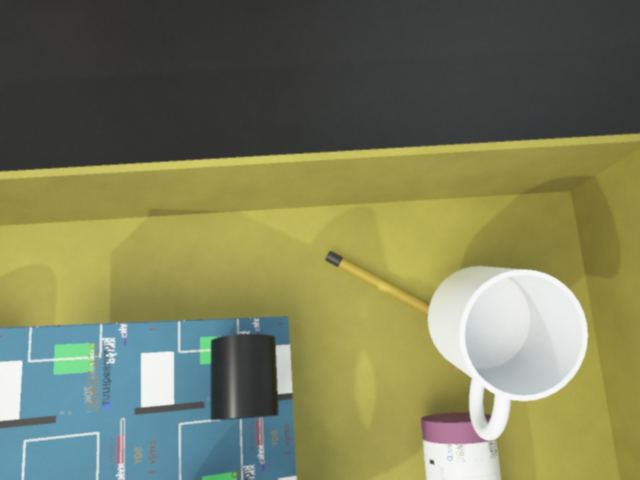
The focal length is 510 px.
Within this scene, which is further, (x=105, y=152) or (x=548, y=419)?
(x=105, y=152)

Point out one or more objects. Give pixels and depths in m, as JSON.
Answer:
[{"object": "mug", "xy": [507, 336], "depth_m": 0.398}]

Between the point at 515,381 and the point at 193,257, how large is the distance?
0.28 m

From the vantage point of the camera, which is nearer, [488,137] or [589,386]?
[589,386]

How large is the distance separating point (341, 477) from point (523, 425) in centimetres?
15.7

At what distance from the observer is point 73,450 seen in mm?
323

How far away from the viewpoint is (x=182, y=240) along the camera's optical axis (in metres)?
0.46

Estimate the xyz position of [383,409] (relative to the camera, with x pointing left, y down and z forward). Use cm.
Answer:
(-5.3, 14.1, 42.6)

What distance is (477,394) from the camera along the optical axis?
37.6 cm

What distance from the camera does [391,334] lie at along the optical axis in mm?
439

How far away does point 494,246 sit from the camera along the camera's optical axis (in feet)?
1.49

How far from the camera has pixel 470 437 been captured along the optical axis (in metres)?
0.37

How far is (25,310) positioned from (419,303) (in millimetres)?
341

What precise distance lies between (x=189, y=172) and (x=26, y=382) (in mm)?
170

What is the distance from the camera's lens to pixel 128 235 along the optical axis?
0.46 metres

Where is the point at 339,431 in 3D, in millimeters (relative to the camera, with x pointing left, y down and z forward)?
(-16, 159, 423)

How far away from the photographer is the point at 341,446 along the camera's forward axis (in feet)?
1.38
